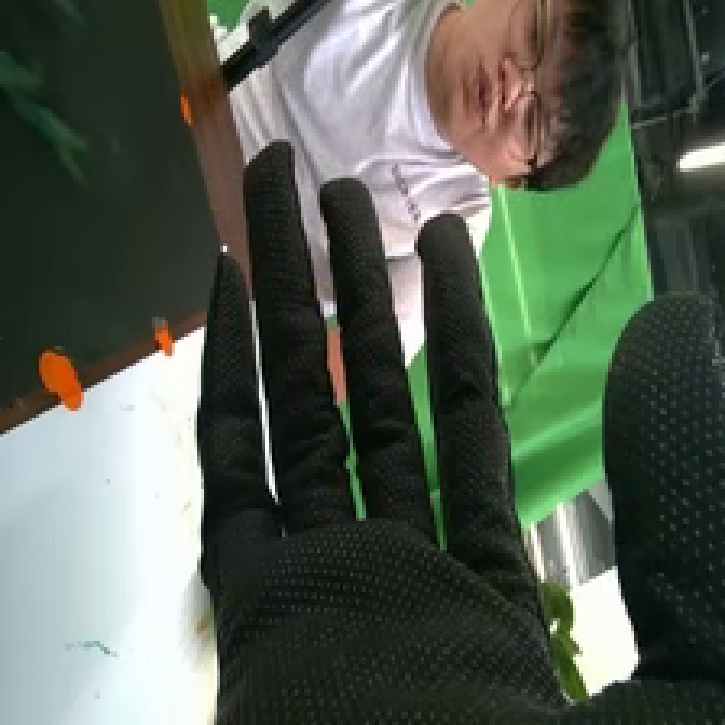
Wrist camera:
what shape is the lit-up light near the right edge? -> long and thin with a rounded end
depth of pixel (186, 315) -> about 30.7 centimeters
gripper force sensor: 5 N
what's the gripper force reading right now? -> the gripper force sensor reads 5 N.
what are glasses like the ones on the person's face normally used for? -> helping someone see clearly
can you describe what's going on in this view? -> a black gloved hand with dotted fabric is spread open in front of the camera, and the picture looks turned on its side. behind it there's a person with glasses and a white t-shirt, with bright green fabric nearby. there's also a white surface and a dark panel with a brown edge and some orange marks.
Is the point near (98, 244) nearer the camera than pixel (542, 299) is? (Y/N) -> Y
